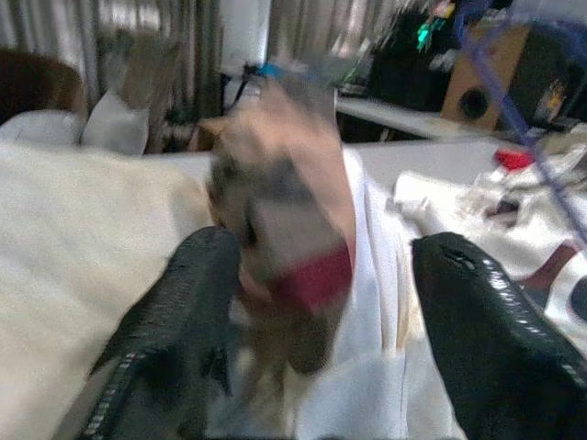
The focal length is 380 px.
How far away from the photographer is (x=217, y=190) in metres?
0.14

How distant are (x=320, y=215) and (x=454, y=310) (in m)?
0.05

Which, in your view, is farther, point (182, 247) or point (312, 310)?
point (312, 310)

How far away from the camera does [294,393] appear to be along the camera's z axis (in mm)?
130

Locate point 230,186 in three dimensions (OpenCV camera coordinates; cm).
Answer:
(-2.3, -1.2, 13.4)

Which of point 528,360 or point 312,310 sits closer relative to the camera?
point 528,360

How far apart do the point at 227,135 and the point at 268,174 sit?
0.121 feet

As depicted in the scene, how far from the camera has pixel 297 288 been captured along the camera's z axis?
0.358 feet

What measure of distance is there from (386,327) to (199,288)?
0.300 feet

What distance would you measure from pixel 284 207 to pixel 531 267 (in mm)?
333

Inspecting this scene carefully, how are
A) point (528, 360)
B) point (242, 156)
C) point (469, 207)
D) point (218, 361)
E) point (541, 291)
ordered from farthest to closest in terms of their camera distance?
point (469, 207) → point (541, 291) → point (242, 156) → point (218, 361) → point (528, 360)

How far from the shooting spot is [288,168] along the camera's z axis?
12.8 cm

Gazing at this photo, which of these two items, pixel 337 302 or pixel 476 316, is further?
pixel 337 302

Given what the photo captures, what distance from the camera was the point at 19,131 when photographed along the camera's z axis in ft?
3.09

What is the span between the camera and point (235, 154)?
5.55 inches

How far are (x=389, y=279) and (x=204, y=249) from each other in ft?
0.31

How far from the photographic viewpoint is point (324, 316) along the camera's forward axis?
11.5 centimetres

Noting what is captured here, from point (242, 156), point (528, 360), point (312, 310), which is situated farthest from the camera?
point (242, 156)

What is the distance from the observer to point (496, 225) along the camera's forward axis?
17.63 inches

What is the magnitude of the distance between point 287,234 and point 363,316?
43 mm

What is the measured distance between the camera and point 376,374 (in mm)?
130

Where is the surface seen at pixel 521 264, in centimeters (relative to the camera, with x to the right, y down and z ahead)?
(22.3, 4.3, 36.0)

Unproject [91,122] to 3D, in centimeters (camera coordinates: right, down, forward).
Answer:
(-56.7, -27.3, 104.6)
